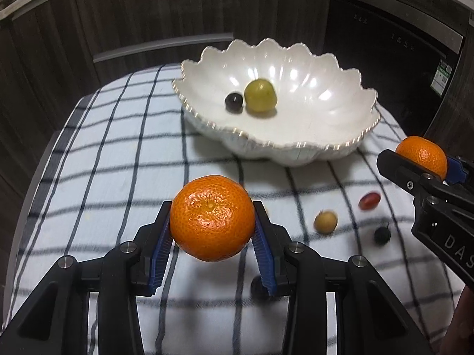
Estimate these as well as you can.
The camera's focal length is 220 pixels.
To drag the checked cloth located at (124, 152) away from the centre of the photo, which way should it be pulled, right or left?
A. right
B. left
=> B
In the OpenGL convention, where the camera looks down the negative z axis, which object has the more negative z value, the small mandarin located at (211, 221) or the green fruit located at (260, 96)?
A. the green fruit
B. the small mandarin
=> A
